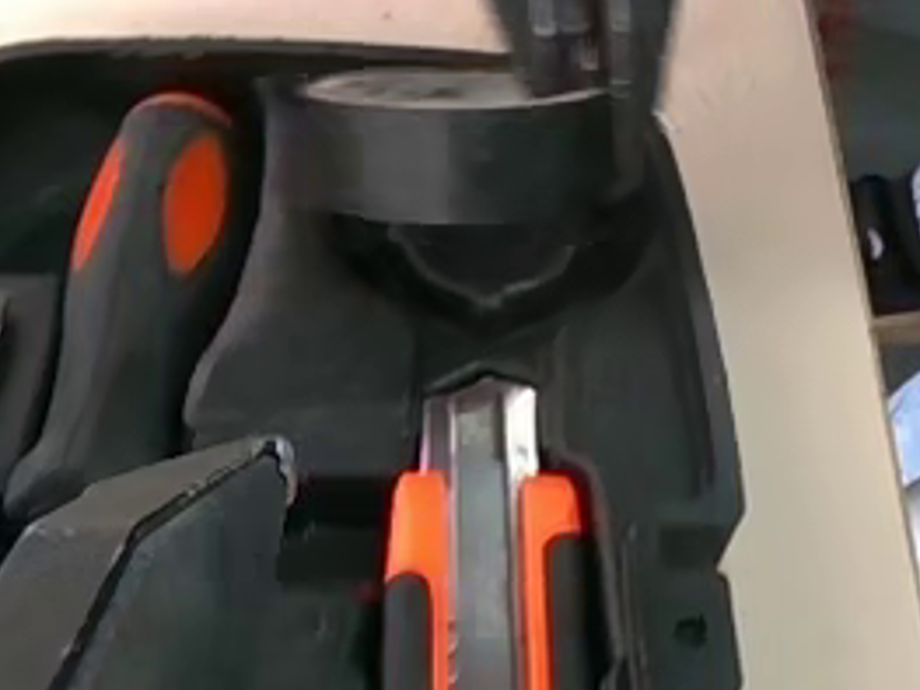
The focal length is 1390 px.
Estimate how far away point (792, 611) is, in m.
0.226
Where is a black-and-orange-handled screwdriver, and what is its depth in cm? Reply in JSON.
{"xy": [166, 222], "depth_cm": 23.1}
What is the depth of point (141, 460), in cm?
20.7
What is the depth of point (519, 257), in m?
0.240
